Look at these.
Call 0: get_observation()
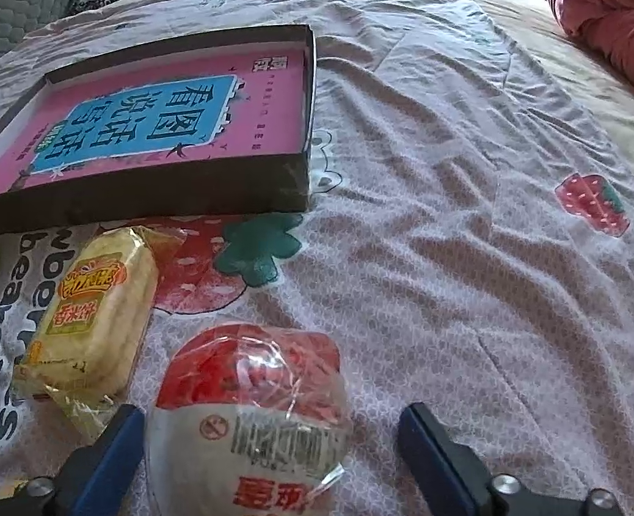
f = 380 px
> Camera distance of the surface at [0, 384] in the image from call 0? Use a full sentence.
The distance between the camera and the surface at [0, 384] in the image from call 0 comes out to 4.8 inches.
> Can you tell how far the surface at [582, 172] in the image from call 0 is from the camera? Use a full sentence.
Along the camera's viewing axis, the surface at [582, 172] in the image from call 0 is 8.9 inches out.
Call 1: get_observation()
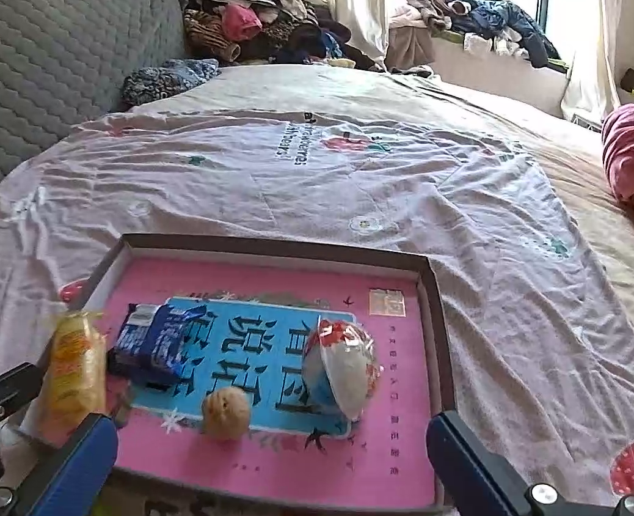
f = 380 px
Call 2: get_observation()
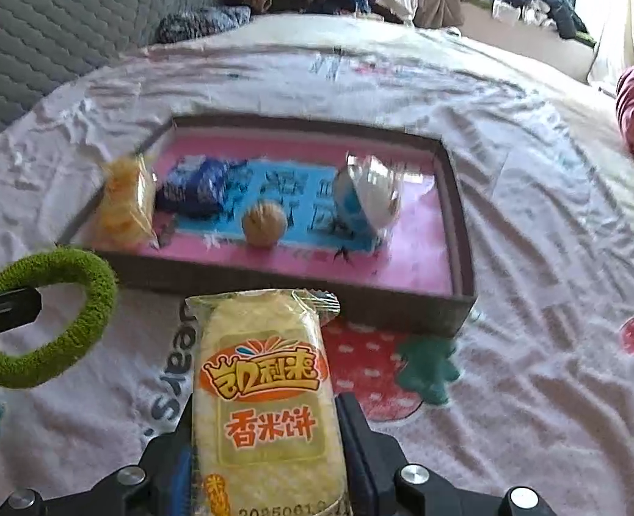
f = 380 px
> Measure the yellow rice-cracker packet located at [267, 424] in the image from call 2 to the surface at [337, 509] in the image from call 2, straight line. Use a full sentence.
Going straight from the yellow rice-cracker packet located at [267, 424] in the image from call 2 to the surface at [337, 509] in the image from call 2 covers 1.1 inches.
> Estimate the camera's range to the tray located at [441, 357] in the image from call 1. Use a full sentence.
The depth at the tray located at [441, 357] in the image from call 1 is 10.3 inches.
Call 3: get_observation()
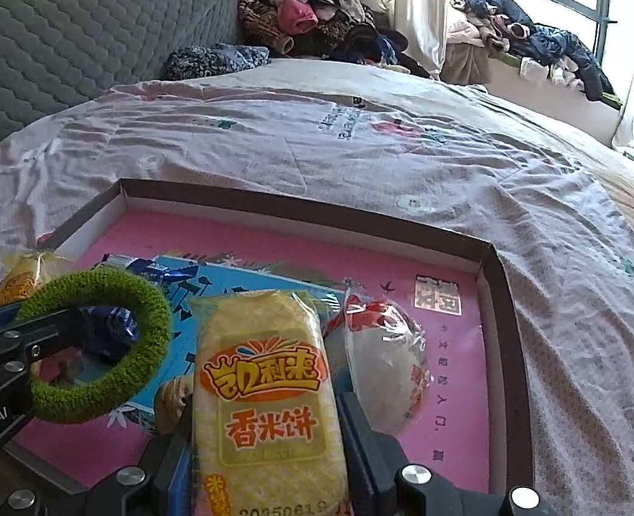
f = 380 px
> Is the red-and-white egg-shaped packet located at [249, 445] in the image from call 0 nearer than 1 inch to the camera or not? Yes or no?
no
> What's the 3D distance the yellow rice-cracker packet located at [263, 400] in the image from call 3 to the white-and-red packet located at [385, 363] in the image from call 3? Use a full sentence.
Between the yellow rice-cracker packet located at [263, 400] in the image from call 3 and the white-and-red packet located at [385, 363] in the image from call 3, the distance is 2.4 inches.
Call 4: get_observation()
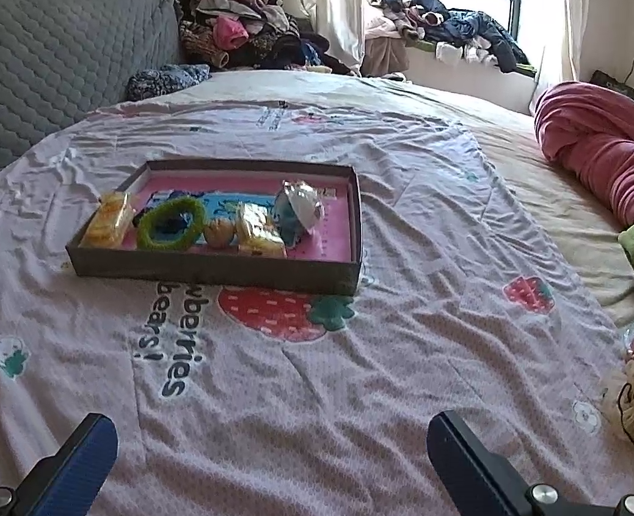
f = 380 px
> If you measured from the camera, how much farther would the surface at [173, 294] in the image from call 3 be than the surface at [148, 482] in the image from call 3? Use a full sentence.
Along the optical axis, the surface at [173, 294] in the image from call 3 is offset behind the surface at [148, 482] in the image from call 3 by 6.1 inches.
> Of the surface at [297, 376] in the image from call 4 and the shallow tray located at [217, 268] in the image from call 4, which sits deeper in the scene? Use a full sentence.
In terms of distance to the camera, between the surface at [297, 376] in the image from call 4 and the shallow tray located at [217, 268] in the image from call 4 the larger belongs to the shallow tray located at [217, 268] in the image from call 4.
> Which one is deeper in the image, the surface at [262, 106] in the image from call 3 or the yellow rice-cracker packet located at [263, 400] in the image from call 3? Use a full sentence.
For the yellow rice-cracker packet located at [263, 400] in the image from call 3 versus the surface at [262, 106] in the image from call 3, the deeper object is the surface at [262, 106] in the image from call 3.
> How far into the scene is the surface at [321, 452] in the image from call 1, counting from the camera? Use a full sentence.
The z-distance from the camera to the surface at [321, 452] in the image from call 1 is 8.7 inches.
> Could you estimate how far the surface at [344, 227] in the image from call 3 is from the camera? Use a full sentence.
The z-distance from the camera to the surface at [344, 227] in the image from call 3 is 10.7 inches.
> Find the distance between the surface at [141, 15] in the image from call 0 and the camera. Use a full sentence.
The distance between the camera and the surface at [141, 15] in the image from call 0 comes out to 19.5 inches.
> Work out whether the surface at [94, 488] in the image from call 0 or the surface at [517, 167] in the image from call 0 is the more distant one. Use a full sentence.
Of the surface at [94, 488] in the image from call 0 and the surface at [517, 167] in the image from call 0, the one with the larger depth is the surface at [517, 167] in the image from call 0.
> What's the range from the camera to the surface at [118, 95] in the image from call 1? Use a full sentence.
In camera coordinates, the surface at [118, 95] in the image from call 1 has a depth of 37.9 inches.
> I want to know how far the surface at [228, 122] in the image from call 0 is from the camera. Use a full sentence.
The range from the camera to the surface at [228, 122] in the image from call 0 is 9.8 inches.
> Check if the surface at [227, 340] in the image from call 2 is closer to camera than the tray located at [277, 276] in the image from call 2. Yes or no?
yes
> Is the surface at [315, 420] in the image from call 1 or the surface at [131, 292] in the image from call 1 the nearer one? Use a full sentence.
For the surface at [315, 420] in the image from call 1 versus the surface at [131, 292] in the image from call 1, closer to the camera is the surface at [315, 420] in the image from call 1.
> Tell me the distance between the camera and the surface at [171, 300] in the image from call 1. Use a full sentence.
Along the camera's viewing axis, the surface at [171, 300] in the image from call 1 is 12.6 inches out.
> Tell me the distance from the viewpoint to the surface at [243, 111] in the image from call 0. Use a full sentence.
The camera is separated from the surface at [243, 111] in the image from call 0 by 10.2 inches.
